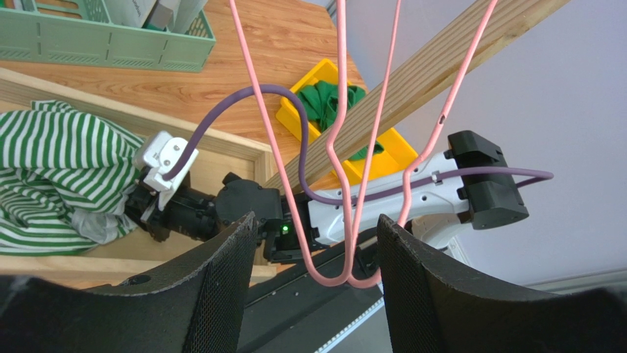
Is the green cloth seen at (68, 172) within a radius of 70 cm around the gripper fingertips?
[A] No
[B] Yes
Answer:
B
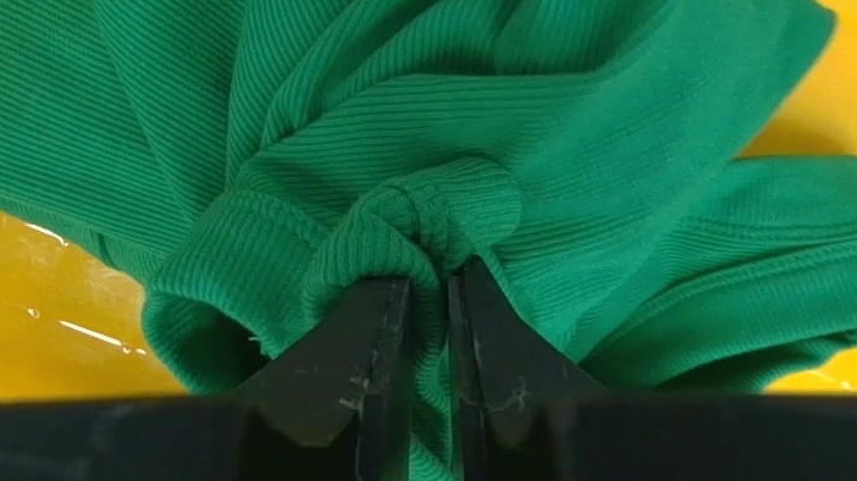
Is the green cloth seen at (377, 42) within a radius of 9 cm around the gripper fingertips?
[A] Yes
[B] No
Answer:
A
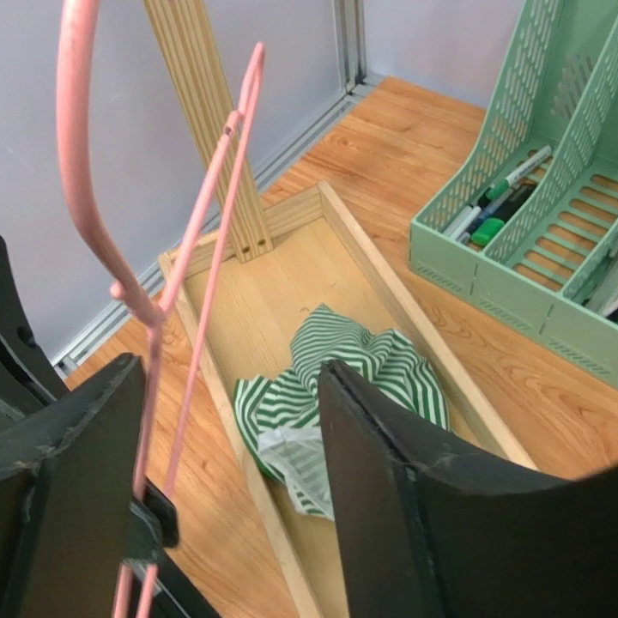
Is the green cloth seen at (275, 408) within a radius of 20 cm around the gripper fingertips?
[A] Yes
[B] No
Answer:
B
